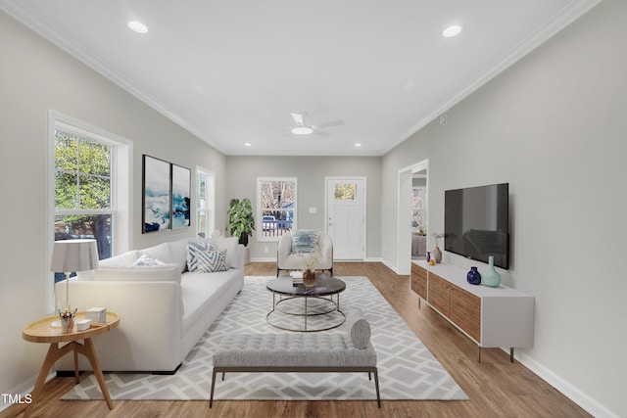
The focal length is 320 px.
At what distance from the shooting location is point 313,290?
3.59 metres

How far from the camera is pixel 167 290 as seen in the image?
2477 millimetres

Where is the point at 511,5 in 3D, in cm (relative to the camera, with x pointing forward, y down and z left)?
(222, -142, -138)

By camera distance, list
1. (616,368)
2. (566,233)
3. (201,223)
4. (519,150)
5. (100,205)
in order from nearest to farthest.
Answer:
(616,368) < (566,233) < (519,150) < (100,205) < (201,223)

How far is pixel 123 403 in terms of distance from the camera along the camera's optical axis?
2195mm

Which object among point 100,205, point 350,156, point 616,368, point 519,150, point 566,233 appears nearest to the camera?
point 616,368

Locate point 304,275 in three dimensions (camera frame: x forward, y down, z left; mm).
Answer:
(3795, 792, 111)

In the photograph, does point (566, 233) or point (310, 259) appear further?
point (310, 259)

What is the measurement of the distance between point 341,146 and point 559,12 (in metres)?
5.02

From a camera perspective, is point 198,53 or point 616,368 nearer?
point 616,368

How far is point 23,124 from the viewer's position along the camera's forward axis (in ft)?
7.73

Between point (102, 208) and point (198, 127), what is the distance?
2.58 meters

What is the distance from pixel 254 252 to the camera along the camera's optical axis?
805 centimetres

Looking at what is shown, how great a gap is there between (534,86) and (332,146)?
4721mm

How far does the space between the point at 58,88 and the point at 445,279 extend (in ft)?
13.2

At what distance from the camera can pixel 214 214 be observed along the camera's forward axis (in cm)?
700

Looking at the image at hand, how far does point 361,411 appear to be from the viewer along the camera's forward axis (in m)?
2.12

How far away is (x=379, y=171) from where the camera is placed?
808 cm

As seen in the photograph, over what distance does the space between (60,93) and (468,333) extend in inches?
163

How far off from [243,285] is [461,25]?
4434mm

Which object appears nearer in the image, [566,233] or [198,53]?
[566,233]

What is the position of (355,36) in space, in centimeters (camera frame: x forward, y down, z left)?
(264, -143, -34)

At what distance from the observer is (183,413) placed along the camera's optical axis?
210cm
